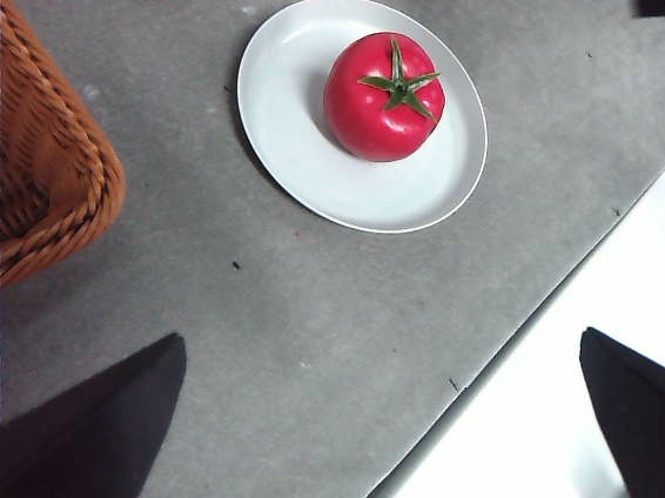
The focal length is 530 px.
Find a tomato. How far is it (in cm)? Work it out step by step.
Location: (382, 92)
Edge pixels: (355, 41), (410, 153)
Size in the image = √((410 - 355)² + (153 - 41)²) = 125 px
Physical size ≈ 7.9 cm
Distance from the camera = focal length × physical size / size in the image = 530 × 7.9 / 125 = 33.5 cm
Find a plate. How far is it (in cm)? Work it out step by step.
Location: (405, 195)
Edge pixels: (268, 20), (456, 208)
Size in the image = √((456 - 268)² + (208 - 20)²) = 266 px
Physical size ≈ 18.7 cm
Distance from the camera = focal length × physical size / size in the image = 530 × 18.7 / 266 = 37.3 cm
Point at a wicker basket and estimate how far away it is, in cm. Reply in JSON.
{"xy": [61, 169], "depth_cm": 26.7}
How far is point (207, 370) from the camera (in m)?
0.30
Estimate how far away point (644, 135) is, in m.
0.51
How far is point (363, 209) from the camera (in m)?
0.37
